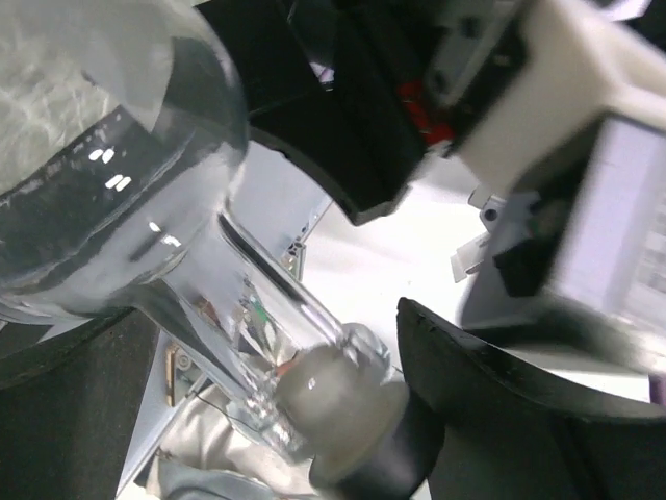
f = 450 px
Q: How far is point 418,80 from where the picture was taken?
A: 126 mm
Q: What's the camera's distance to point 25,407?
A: 73 mm
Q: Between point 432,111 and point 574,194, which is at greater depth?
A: point 432,111
